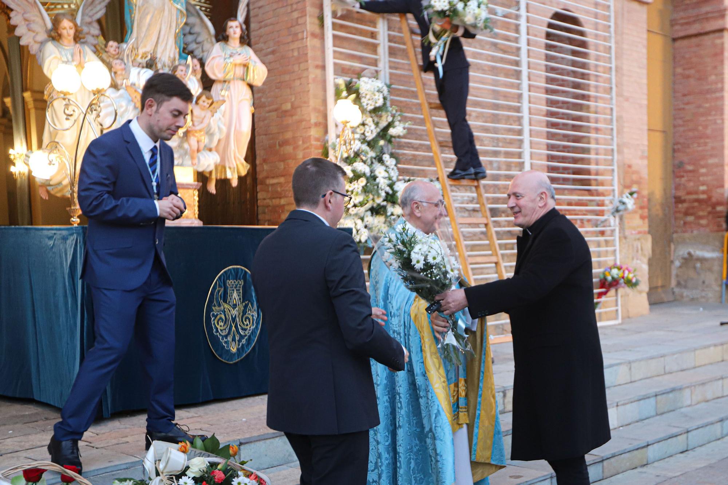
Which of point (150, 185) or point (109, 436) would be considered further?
point (109, 436)

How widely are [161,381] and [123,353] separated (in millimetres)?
275

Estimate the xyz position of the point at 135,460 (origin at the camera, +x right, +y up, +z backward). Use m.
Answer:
(-1.19, -1.14, -3.96)

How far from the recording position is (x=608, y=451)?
17.5 ft

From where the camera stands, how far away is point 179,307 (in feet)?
17.2

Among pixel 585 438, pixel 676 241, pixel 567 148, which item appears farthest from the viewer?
pixel 676 241

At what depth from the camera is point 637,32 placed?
11.5 meters

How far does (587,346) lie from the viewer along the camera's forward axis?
3.60 metres

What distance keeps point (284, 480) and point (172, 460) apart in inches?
72.8

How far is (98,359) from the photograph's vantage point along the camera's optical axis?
3637mm

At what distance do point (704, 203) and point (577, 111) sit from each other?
3.98 meters

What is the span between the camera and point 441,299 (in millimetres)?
3611

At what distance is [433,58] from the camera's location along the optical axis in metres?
7.59

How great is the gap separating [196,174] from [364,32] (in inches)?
94.2

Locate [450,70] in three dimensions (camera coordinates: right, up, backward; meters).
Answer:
(0.86, 1.73, -7.64)

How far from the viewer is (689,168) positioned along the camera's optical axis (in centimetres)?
1334

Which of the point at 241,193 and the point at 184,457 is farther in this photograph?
the point at 241,193

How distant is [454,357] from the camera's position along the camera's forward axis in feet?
12.0

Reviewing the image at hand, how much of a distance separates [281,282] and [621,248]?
30.1 feet

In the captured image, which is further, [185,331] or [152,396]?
[185,331]

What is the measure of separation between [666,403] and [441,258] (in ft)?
13.8

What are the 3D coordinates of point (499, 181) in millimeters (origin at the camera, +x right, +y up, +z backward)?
(1693, 766, -9477)

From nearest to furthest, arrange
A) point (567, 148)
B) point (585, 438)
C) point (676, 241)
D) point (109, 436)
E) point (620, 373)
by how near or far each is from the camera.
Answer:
point (585, 438)
point (109, 436)
point (620, 373)
point (567, 148)
point (676, 241)
